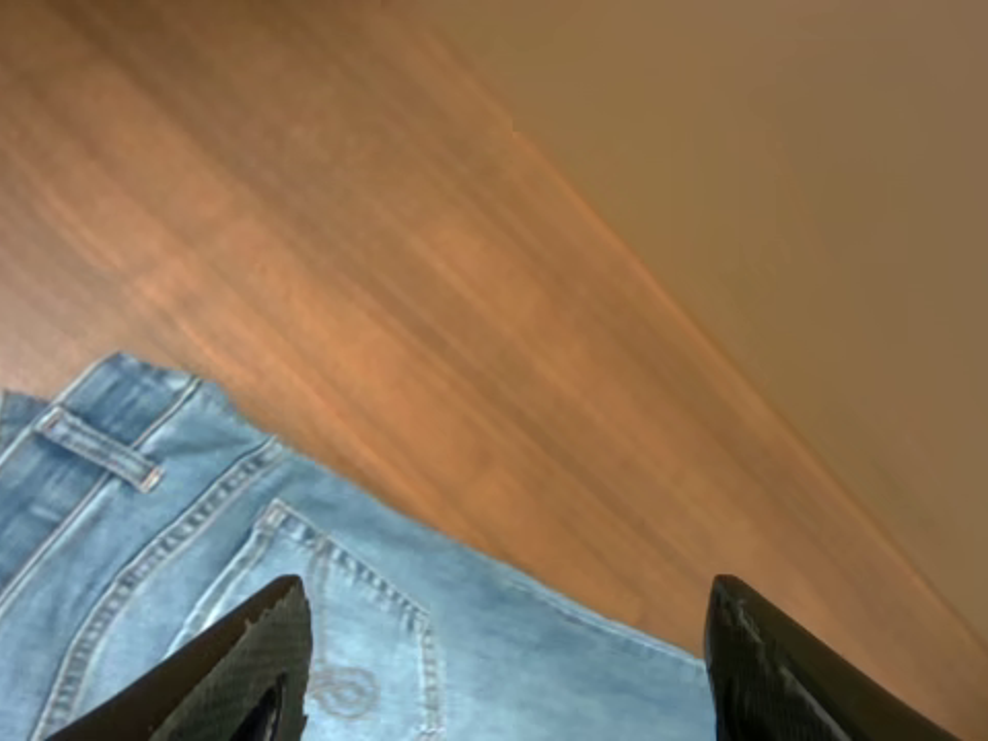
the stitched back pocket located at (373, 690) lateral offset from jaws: 77mm to the left
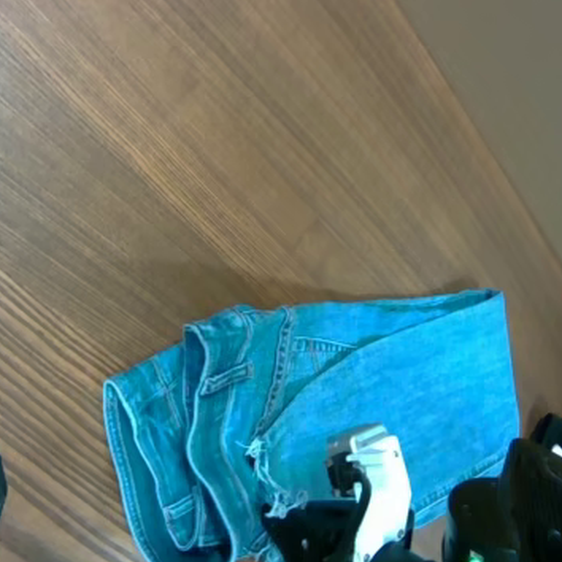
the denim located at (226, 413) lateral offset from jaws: 24mm to the left
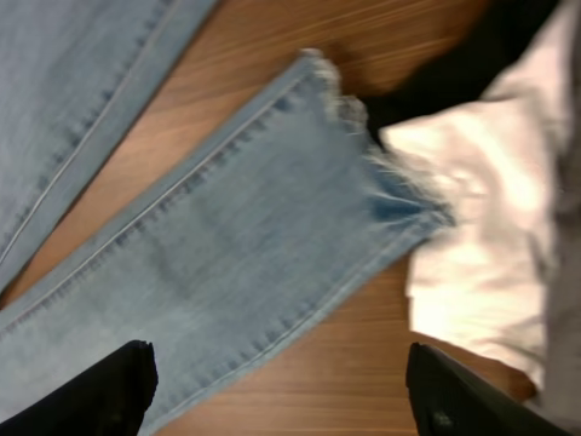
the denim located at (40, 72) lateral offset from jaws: 177mm to the left
